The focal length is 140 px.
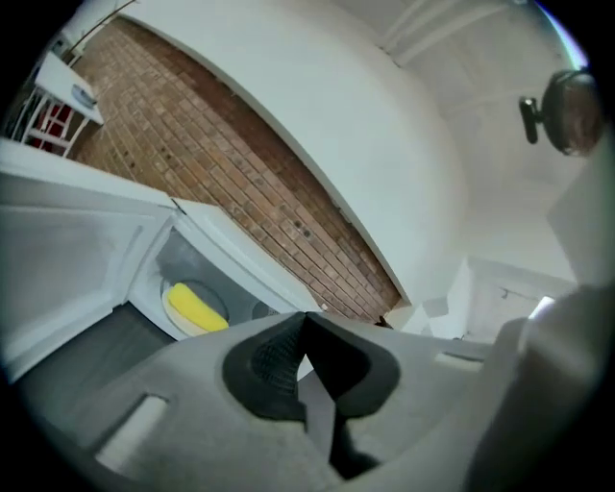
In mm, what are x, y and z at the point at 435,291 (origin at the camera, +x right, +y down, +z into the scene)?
(1038, 389, 916)

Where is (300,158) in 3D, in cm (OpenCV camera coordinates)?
(-3.5, -41.3, 63.8)

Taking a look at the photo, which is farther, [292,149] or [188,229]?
[292,149]

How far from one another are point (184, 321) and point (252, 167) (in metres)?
0.667

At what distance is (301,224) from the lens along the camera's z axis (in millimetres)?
750

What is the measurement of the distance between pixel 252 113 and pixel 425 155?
3.848 ft

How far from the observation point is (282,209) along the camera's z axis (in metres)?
0.708

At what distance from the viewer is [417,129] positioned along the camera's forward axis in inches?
29.08

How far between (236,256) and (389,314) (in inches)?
51.68

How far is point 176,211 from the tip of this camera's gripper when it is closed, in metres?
0.245

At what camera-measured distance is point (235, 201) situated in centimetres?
63.8

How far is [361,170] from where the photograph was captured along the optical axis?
2.157 ft

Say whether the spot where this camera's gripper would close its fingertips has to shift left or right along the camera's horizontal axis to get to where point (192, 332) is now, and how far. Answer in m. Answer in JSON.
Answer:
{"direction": "left", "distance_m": 0.241}

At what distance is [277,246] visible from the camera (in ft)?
2.406

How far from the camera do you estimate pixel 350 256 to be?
0.871 meters

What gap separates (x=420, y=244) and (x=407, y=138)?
74.1 cm

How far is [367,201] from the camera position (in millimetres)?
698

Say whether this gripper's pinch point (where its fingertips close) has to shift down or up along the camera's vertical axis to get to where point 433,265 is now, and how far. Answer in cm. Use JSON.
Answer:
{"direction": "down", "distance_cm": 13.9}

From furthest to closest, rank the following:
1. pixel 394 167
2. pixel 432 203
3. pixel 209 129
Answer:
1. pixel 432 203
2. pixel 394 167
3. pixel 209 129

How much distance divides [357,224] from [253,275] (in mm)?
639

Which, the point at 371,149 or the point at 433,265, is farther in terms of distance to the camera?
the point at 433,265

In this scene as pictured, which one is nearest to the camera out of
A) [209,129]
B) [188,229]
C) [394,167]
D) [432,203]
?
[188,229]

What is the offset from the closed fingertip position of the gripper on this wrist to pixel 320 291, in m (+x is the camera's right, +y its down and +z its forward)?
(0.071, 0.238, 0.741)

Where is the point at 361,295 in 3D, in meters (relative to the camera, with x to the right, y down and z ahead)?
(0.384, 0.367, 0.958)

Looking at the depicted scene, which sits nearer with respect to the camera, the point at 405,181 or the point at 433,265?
the point at 405,181

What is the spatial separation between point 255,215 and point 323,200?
364mm

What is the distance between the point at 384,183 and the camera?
71.4 cm
